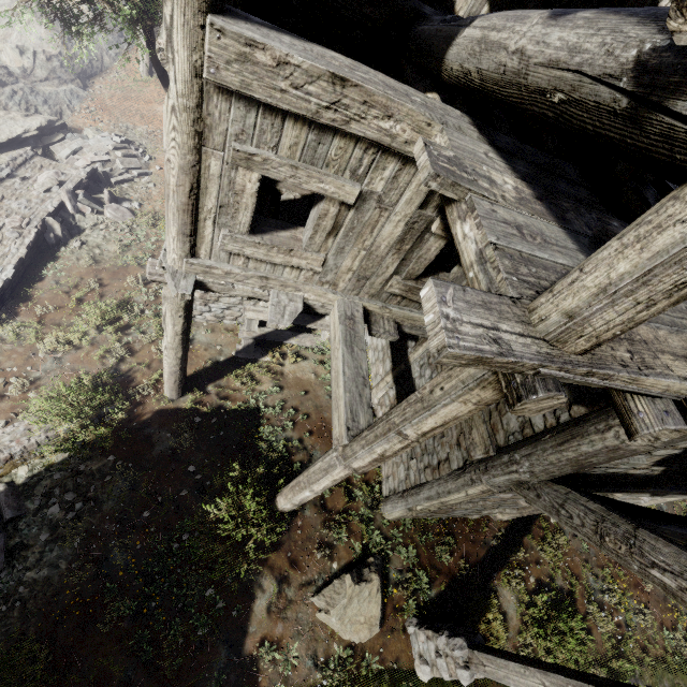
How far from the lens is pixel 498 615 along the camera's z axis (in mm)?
6871

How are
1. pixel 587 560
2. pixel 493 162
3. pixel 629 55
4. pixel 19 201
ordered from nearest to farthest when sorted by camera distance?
1. pixel 629 55
2. pixel 493 162
3. pixel 587 560
4. pixel 19 201

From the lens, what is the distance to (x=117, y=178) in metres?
12.1

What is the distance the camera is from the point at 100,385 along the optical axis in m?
7.76

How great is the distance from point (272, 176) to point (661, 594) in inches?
480

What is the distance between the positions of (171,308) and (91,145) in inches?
467

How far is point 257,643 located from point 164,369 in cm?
510

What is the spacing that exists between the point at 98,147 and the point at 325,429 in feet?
43.2

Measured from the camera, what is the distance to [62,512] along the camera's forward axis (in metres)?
6.30

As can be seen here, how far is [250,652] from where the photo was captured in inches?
225

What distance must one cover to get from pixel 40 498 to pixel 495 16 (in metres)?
9.45

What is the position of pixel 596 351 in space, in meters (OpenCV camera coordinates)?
(1.50, 0.05, 2.04)

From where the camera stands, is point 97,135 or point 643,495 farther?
point 97,135

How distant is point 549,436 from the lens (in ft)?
13.5

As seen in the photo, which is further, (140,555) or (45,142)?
(45,142)

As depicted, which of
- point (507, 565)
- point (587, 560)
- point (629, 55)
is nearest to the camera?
point (629, 55)

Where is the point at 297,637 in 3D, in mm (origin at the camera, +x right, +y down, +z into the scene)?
(-785, 5055, 5914)

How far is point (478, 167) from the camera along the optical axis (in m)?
2.88

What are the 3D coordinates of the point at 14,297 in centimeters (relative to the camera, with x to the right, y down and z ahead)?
(-838, -116, 875)

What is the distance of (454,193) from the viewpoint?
2.67 m

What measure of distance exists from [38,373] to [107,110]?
526 inches

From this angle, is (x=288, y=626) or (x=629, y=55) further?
(x=288, y=626)

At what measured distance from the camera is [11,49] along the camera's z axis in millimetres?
13602
